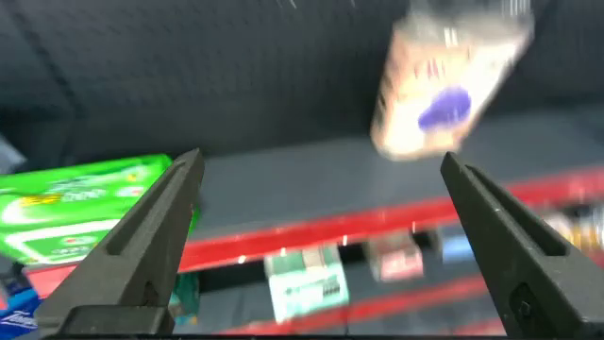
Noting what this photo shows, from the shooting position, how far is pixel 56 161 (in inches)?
19.59

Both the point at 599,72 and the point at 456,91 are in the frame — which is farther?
the point at 599,72

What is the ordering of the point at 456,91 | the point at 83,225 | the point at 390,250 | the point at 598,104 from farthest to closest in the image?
the point at 390,250 > the point at 598,104 > the point at 456,91 > the point at 83,225

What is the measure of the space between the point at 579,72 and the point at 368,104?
0.463 meters

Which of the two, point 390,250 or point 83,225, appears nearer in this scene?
point 83,225

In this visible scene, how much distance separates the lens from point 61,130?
21.27 inches

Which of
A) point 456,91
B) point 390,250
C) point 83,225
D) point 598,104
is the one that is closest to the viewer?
point 83,225

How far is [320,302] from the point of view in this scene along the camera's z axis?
73.5cm

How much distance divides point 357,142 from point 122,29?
41.1cm

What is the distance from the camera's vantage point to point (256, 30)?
52.6 cm

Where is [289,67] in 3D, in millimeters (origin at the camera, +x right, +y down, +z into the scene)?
(-19, -204, 583)

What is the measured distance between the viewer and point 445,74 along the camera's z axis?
0.369 m

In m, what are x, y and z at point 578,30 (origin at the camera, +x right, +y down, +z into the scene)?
(0.599, -0.310, 0.652)

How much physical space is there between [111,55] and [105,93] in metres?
0.075

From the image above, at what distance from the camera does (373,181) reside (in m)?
0.449

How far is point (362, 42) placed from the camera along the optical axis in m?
0.577

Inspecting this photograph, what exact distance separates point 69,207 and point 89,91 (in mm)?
346

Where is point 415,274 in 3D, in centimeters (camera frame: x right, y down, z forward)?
(30.1, 25.5, 79.5)

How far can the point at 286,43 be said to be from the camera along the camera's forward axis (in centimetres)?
55.3

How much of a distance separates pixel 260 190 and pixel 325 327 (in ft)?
1.529

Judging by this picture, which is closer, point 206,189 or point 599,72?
point 206,189

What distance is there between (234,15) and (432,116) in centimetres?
34.9

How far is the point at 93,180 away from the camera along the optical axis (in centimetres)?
30.4
